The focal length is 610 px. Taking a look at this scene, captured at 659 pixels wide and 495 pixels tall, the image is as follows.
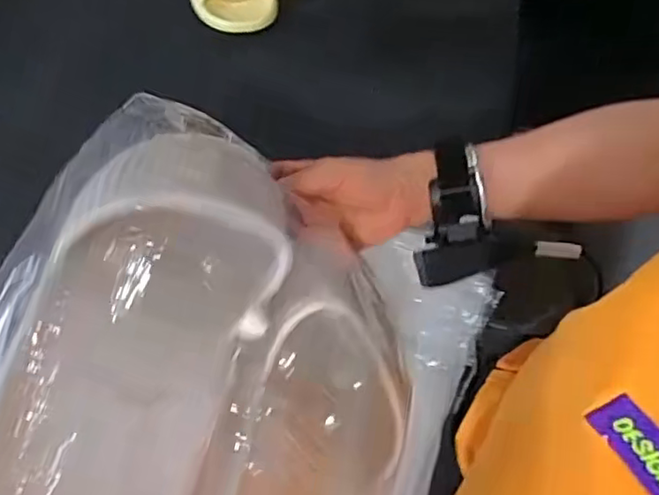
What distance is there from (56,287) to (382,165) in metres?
0.224

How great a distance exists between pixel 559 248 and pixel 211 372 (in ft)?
0.957

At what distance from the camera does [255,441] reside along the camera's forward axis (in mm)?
283

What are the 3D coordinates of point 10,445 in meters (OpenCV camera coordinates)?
(-0.116, 0.072, 0.218)

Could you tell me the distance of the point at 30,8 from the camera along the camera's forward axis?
73.6 centimetres

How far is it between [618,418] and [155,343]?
18.2 cm

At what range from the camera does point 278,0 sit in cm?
73.9

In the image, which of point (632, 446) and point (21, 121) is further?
point (21, 121)

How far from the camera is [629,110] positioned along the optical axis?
39.3 cm

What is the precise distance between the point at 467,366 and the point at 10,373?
14.81 inches

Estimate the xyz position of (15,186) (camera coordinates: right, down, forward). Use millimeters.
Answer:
(-368, -72, 688)

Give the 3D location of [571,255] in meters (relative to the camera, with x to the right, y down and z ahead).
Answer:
(0.177, 0.005, 0.461)

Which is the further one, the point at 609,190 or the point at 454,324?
the point at 454,324

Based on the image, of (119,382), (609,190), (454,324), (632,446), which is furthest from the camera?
(454,324)

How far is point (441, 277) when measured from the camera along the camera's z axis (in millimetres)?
441

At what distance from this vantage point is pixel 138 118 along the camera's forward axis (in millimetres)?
373

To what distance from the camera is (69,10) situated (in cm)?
73.4

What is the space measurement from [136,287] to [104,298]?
1.4cm

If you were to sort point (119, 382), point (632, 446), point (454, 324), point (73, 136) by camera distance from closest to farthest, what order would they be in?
point (632, 446) → point (119, 382) → point (454, 324) → point (73, 136)

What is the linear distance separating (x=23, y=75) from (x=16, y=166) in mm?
115

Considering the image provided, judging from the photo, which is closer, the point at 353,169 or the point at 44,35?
the point at 353,169

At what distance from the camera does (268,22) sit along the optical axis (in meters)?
0.739

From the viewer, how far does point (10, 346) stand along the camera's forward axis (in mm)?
235
